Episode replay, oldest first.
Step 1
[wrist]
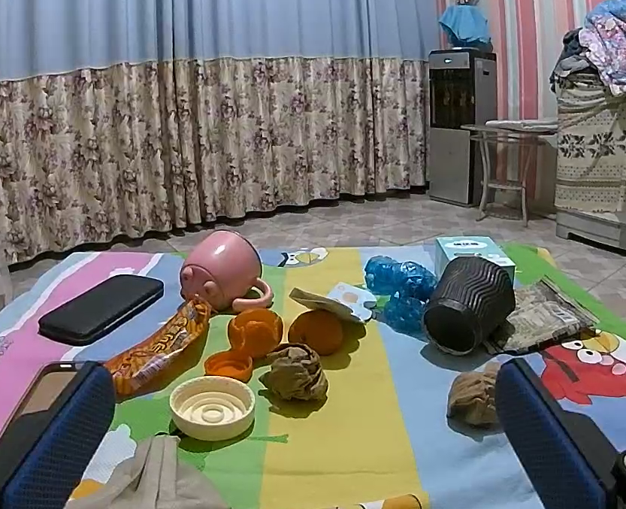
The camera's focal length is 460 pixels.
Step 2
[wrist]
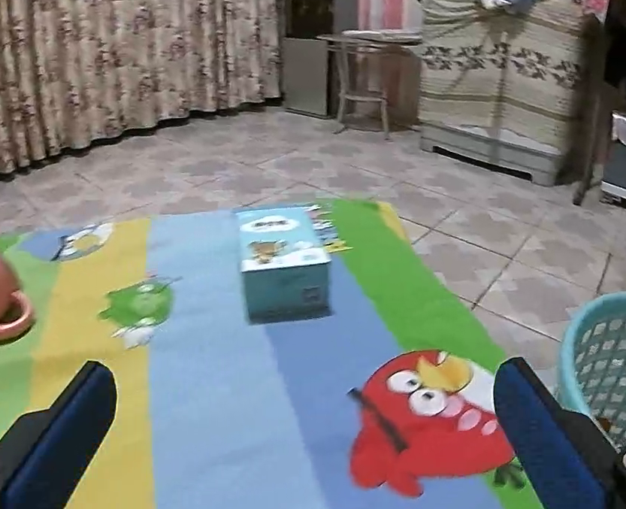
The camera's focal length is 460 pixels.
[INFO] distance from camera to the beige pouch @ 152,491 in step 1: 206mm.
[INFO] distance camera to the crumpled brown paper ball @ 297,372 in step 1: 326mm.
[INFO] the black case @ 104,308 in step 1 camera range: 471mm.
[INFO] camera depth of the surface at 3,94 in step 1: 1786mm.
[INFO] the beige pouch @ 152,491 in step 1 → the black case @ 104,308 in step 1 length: 310mm.
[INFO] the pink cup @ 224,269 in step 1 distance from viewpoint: 483mm.
